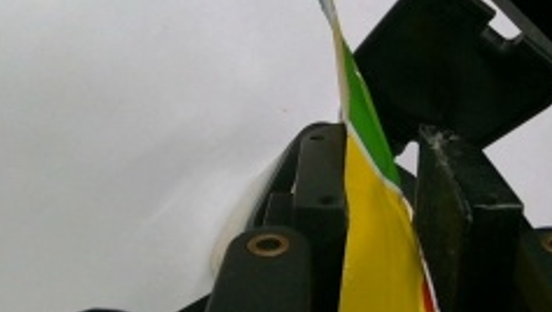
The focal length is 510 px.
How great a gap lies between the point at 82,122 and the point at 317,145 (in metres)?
0.202

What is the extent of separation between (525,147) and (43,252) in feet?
1.102

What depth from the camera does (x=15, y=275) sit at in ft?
0.800

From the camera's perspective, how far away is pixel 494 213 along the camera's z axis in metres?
0.074

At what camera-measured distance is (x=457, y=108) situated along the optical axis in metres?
0.210

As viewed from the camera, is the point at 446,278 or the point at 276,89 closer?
the point at 446,278

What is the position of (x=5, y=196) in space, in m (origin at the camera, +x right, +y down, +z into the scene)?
(-0.127, 0.019, 0.254)

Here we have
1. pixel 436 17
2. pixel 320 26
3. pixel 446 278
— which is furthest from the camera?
pixel 320 26

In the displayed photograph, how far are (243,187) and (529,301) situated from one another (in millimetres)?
235

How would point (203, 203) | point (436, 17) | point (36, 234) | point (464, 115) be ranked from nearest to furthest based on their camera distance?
point (436, 17), point (464, 115), point (36, 234), point (203, 203)

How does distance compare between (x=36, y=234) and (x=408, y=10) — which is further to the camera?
(x=36, y=234)

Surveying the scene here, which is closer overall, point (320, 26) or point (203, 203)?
point (203, 203)

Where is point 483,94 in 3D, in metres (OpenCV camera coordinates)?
(0.085, -0.025, 0.199)

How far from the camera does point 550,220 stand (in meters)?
0.364

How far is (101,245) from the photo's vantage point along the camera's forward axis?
26.0 centimetres

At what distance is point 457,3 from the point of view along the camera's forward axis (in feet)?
0.582

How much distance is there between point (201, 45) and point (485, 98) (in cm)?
18.2

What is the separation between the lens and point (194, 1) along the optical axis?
12.85 inches

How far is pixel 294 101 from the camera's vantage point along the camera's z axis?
12.85 inches

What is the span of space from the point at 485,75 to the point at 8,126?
0.744ft

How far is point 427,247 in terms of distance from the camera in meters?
0.093

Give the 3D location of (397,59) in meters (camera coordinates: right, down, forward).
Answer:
(0.050, -0.040, 0.205)

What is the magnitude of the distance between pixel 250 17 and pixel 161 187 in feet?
0.426
